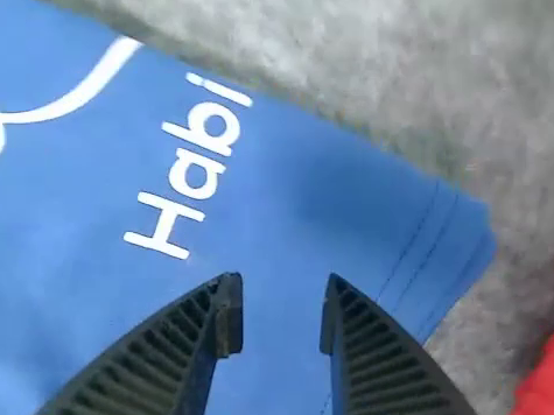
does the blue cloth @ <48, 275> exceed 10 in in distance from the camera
No
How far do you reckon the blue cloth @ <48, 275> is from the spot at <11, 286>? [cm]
Around 1.2 cm
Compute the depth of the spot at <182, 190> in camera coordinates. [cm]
Around 16.3 cm
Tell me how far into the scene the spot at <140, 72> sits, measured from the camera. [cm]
Around 15.6 cm
